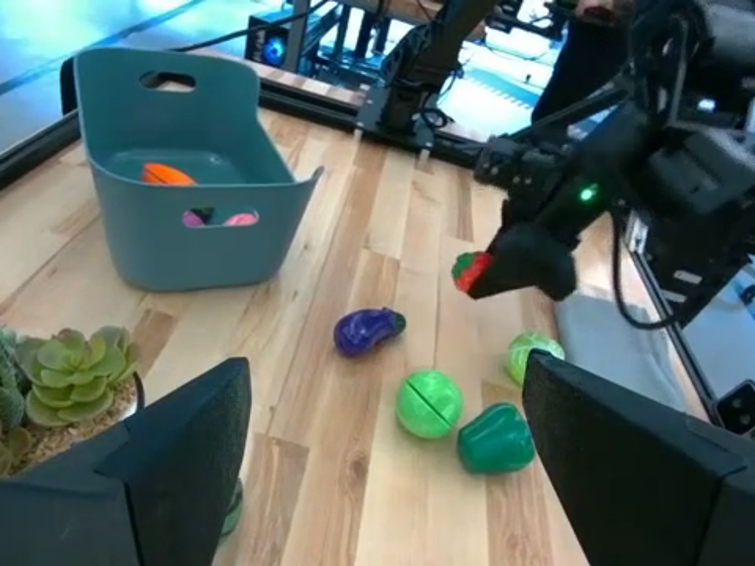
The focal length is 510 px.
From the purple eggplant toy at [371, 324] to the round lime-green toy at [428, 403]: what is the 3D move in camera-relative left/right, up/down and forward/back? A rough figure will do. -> right: 0.04 m, then down: 0.05 m, then back: 0.07 m
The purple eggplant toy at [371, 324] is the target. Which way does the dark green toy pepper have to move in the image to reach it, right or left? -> left
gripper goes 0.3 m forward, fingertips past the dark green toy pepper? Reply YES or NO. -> YES
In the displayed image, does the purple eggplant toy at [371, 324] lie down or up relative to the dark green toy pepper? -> up
